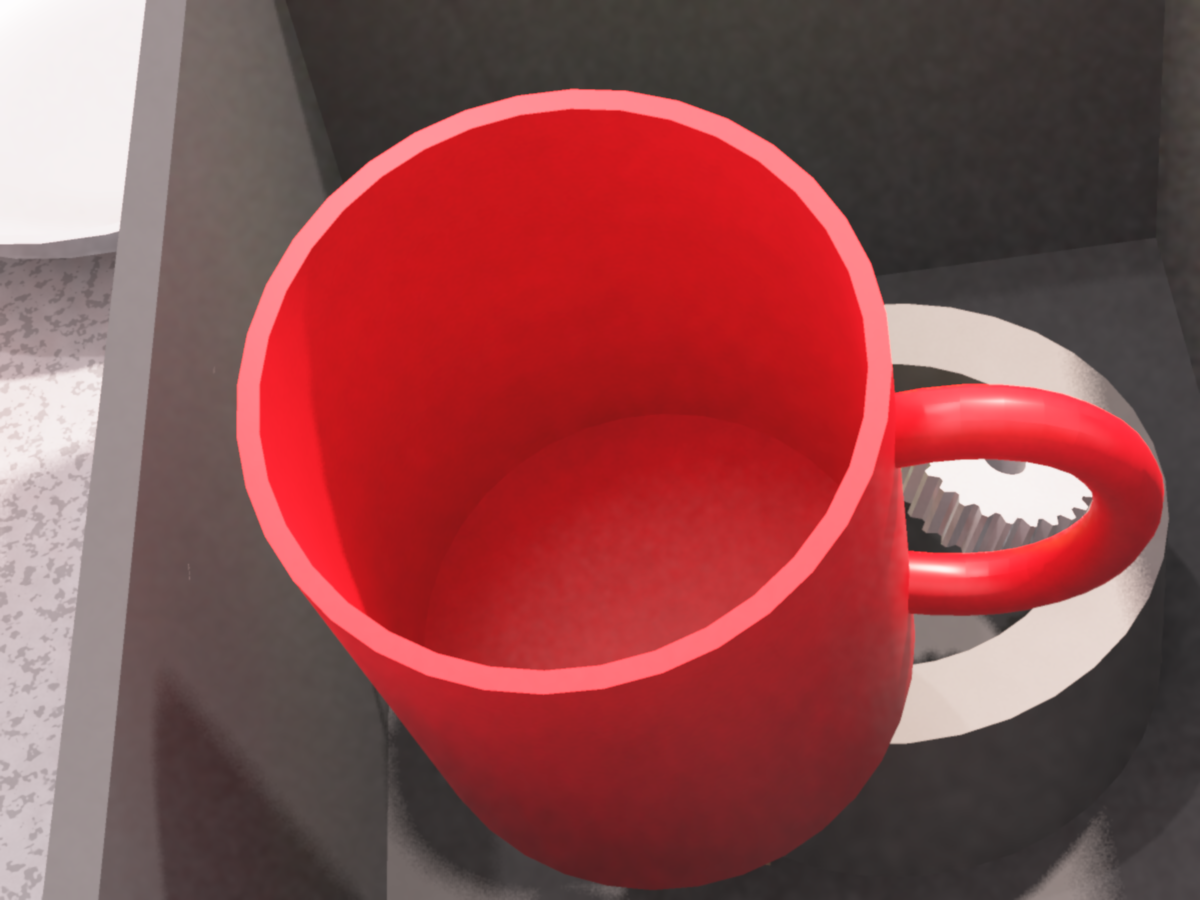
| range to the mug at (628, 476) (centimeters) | 41.8 |
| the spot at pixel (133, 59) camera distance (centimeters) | 67.6 |
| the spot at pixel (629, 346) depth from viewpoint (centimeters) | 39.7 |
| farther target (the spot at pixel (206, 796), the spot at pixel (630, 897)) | spot at pixel (630, 897) |
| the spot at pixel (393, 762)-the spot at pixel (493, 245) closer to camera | spot at pixel (493, 245) |
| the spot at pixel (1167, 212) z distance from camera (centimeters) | 55.6 |
